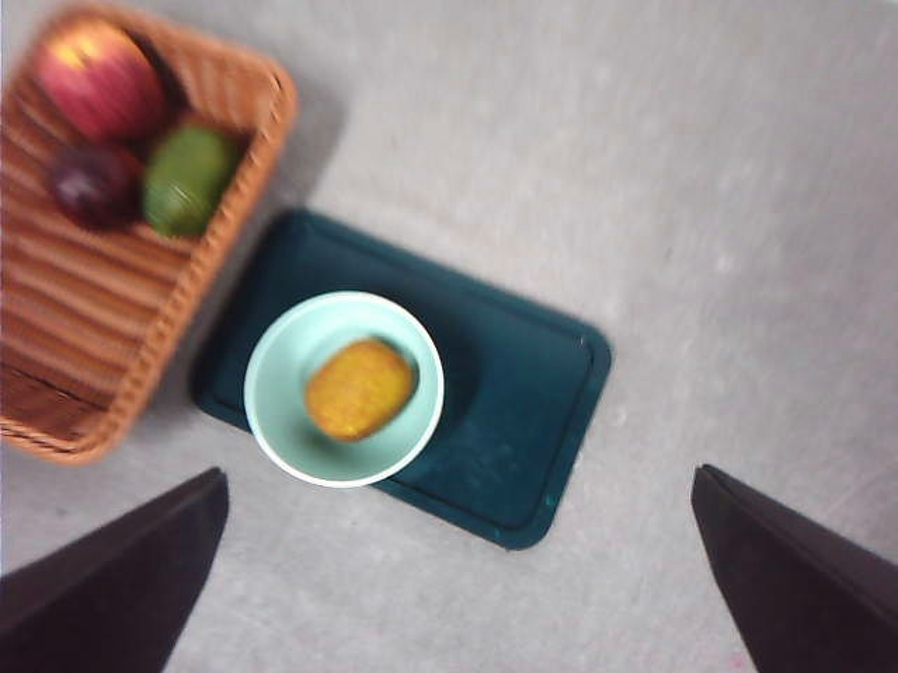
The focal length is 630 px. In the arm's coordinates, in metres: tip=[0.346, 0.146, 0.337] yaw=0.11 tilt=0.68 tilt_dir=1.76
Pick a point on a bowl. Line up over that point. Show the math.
Bowl: pixel (278, 422)
Going straight down, the gripper lands at: (488, 521)
Offset right in the image: about -0.130 m
Offset up in the image: about 0.058 m
Image right, in the arm's axes = (cos(yaw), sin(yaw)) = (cos(0.11), sin(0.11)) = (0.994, 0.110)
Image up, in the arm's axes = (-sin(yaw), cos(yaw)) = (-0.110, 0.994)
Move = offset right * image right + offset up * image up = -0.130 * (0.994, 0.110) + 0.058 * (-0.110, 0.994) = (-0.136, 0.043) m
Target = tip + move = (0.346, 0.146) + (-0.136, 0.043) = (0.210, 0.189) m
Length of the move = sqrt((-0.136)^2 + 0.043^2) = 0.143 m
Lined up to begin with (within 0.02 m)? 0.143 >= 0.02, so no
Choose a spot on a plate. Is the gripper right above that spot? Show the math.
Plate: pixel (526, 407)
Going straight down, the gripper lands at: (488, 521)
Offset right in the image: about 0.027 m
Offset up in the image: about 0.075 m
Image right, in the arm's axes = (cos(yaw), sin(yaw)) = (cos(0.11), sin(0.11)) = (0.994, 0.110)
Image up, in the arm's axes = (-sin(yaw), cos(yaw)) = (-0.110, 0.994)
Move = offset right * image right + offset up * image up = 0.027 * (0.994, 0.110) + 0.075 * (-0.110, 0.994) = (0.019, 0.078) m
Target = tip + move = (0.346, 0.146) + (0.019, 0.078) = (0.365, 0.224) m
Length of the move = sqrt(0.019^2 + 0.078^2) = 0.080 m
Lined up (within 0.02 m)? 0.080 >= 0.02, so no
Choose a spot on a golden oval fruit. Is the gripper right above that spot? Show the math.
Golden oval fruit: pixel (361, 389)
Going straight down, the gripper lands at: (488, 521)
Offset right in the image: about -0.079 m
Offset up in the image: about 0.078 m
Image right, in the arm's axes = (cos(yaw), sin(yaw)) = (cos(0.11), sin(0.11)) = (0.994, 0.110)
Image up, in the arm's axes = (-sin(yaw), cos(yaw)) = (-0.110, 0.994)
Move = offset right * image right + offset up * image up = -0.079 * (0.994, 0.110) + 0.078 * (-0.110, 0.994) = (-0.087, 0.069) m
Target = tip + move = (0.346, 0.146) + (-0.087, 0.069) = (0.259, 0.215) m
Length of the move = sqrt((-0.087)^2 + 0.069^2) = 0.111 m
Lined up (within 0.02 m)? 0.111 >= 0.02, so no
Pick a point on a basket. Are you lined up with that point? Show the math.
Basket: pixel (84, 338)
Going straight down, the gripper lands at: (488, 521)
Offset right in the image: about -0.280 m
Offset up in the image: about 0.119 m
Image right, in the arm's axes = (cos(yaw), sin(yaw)) = (cos(0.11), sin(0.11)) = (0.994, 0.110)
Image up, in the arm's axes = (-sin(yaw), cos(yaw)) = (-0.110, 0.994)
Move = offset right * image right + offset up * image up = -0.280 * (0.994, 0.110) + 0.119 * (-0.110, 0.994) = (-0.291, 0.087) m
Target = tip + move = (0.346, 0.146) + (-0.291, 0.087) = (0.055, 0.233) m
Length of the move = sqrt((-0.291)^2 + 0.087^2) = 0.304 m
Lined up (within 0.02 m)? 0.304 >= 0.02, so no
